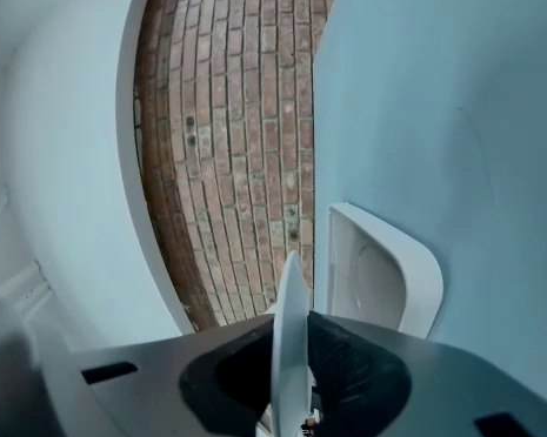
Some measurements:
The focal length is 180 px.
1. I need to know: is the tray nearer the camera than the surface at (445, 277) is?
no
